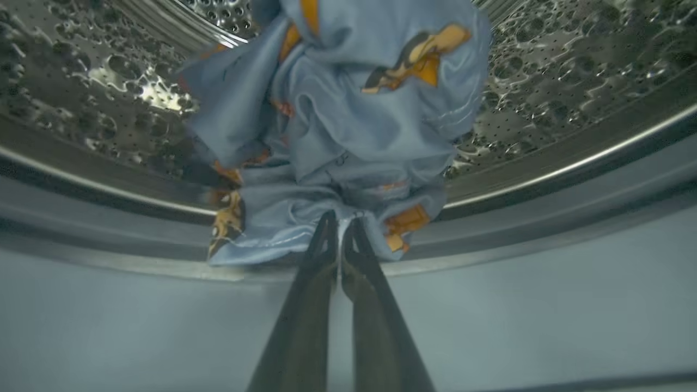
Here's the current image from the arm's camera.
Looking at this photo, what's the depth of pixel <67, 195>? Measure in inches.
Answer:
5.0 inches.
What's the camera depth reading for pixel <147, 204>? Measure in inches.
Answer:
5.8 inches.
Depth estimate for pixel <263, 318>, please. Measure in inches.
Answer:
5.5 inches.
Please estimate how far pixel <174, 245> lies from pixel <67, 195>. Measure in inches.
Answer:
2.2 inches.
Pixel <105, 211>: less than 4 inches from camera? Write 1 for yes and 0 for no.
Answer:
0
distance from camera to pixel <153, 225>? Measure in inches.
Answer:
5.7 inches.
